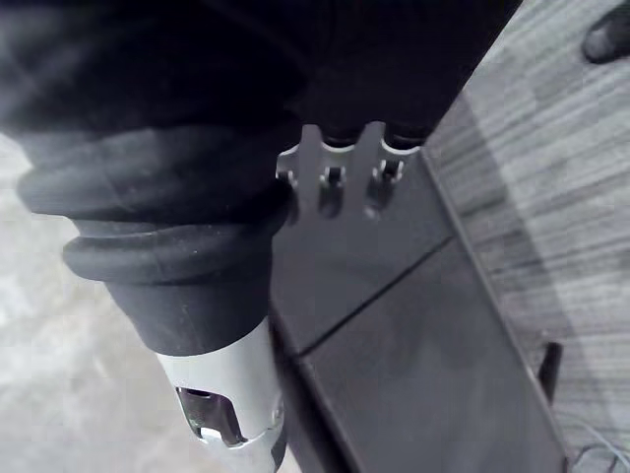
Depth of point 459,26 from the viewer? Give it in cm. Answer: 6.2 cm
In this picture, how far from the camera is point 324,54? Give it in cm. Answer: 6.2 cm
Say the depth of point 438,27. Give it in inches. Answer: 2.4 in
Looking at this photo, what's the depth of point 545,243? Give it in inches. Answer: 23.2 in
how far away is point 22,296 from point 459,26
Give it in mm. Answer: 629 mm
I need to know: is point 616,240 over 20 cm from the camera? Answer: yes
